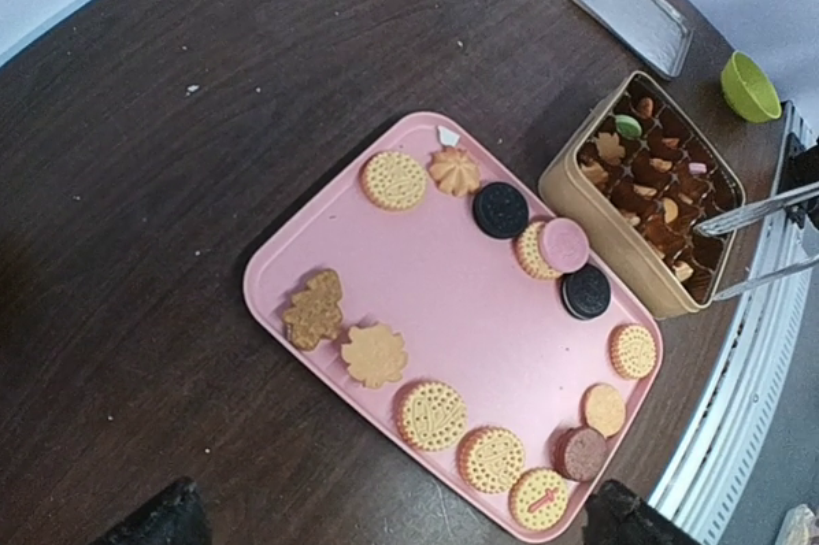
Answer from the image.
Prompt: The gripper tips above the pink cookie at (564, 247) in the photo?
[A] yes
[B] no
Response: B

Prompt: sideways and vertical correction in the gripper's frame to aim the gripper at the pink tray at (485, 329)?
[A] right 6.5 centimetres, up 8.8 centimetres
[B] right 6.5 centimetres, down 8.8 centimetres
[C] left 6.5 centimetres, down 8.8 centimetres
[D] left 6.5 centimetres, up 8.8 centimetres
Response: B

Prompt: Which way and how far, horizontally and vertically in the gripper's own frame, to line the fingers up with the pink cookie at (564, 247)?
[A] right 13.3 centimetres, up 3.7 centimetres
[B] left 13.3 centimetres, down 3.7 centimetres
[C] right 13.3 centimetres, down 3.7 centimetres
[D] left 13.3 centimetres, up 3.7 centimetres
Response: C

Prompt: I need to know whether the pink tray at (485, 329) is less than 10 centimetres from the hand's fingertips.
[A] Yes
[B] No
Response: B

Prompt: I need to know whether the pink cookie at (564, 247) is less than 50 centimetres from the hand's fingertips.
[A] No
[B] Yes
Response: B

